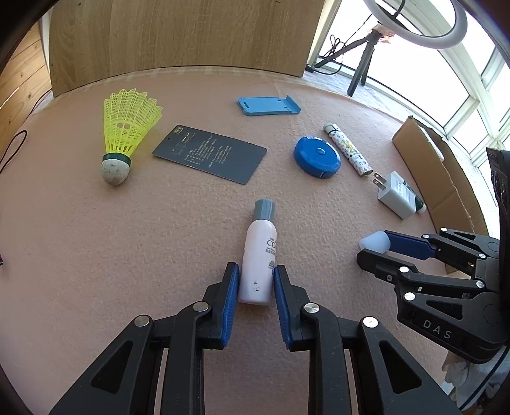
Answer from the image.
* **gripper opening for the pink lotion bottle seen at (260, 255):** 0.020 m.
